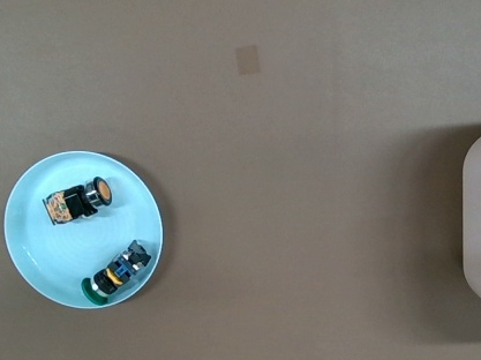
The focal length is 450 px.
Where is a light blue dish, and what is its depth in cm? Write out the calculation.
Pixel: (53, 256)
Edges: (5, 229), (162, 229)
Size in the image = 162 − 5 = 157 px
Physical size ≈ 18.5 cm
Distance from the camera = focal length × physical size ÷ size in the image = 450 × 18.5 ÷ 157 = 53.0 cm
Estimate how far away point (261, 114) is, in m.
0.499
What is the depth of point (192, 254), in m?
0.527
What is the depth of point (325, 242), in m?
0.517
